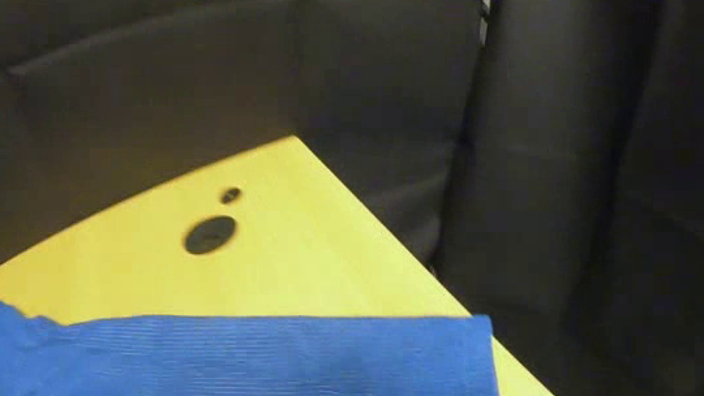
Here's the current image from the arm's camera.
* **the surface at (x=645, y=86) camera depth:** 38.7 centimetres
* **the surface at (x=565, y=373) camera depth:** 62.1 centimetres
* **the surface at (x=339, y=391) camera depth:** 21.5 centimetres
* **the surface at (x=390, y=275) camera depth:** 29.2 centimetres
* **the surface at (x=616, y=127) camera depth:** 44.4 centimetres
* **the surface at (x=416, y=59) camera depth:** 54.9 centimetres
